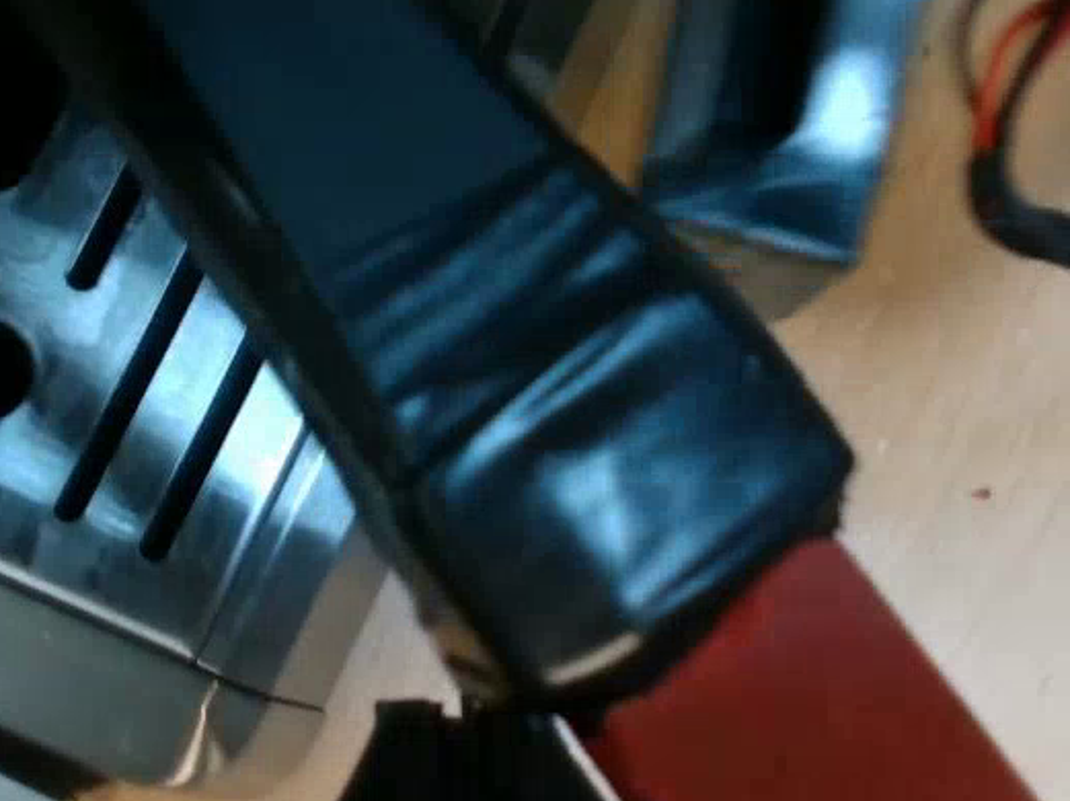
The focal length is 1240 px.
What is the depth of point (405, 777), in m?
0.098
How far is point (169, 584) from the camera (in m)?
0.206
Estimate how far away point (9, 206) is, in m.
0.213
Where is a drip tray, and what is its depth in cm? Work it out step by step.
Position in the image: (50, 504)
Opposite edges: (67, 97), (67, 754)
Size in the image = 754 - 97 = 657 px
True size ~ 11.2 cm
Depth = focal length * true size / size in the image = 1240 * 11.2 / 657 = 21.1 cm
